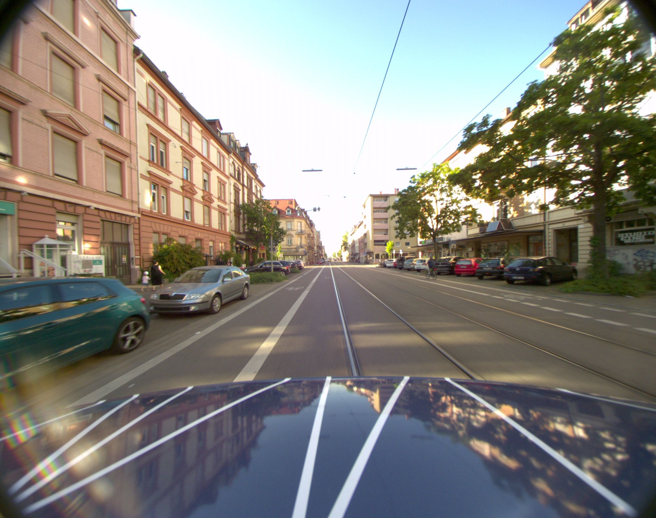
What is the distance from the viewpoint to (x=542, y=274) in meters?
11.4

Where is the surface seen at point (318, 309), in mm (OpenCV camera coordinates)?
(-357, 1607, 7743)

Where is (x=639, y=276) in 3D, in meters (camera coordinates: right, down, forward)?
(12.56, 0.59, 9.32)

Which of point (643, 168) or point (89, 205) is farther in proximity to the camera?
point (89, 205)

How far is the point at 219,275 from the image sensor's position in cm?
831

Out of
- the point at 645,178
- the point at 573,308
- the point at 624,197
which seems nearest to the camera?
the point at 573,308

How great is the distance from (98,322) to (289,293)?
838cm

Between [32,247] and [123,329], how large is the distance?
1042 centimetres

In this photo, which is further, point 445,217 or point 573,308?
point 445,217

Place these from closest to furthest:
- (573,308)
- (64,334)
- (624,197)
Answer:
(64,334) → (573,308) → (624,197)

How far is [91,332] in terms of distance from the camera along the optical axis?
3473mm

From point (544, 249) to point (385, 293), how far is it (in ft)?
56.9

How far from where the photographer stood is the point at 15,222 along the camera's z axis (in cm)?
917

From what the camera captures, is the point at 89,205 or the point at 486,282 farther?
the point at 486,282

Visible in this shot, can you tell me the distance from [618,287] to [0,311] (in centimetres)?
1563

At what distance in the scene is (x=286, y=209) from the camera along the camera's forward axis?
59653 millimetres

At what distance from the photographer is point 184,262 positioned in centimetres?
1706

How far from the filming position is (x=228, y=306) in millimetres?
8891

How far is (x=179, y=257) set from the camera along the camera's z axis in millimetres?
16622

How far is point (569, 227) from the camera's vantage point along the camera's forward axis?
1682 centimetres

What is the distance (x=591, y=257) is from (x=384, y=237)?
49490 mm

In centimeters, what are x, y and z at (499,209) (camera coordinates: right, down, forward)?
(1772, -547, 2397)

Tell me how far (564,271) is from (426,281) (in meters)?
6.95
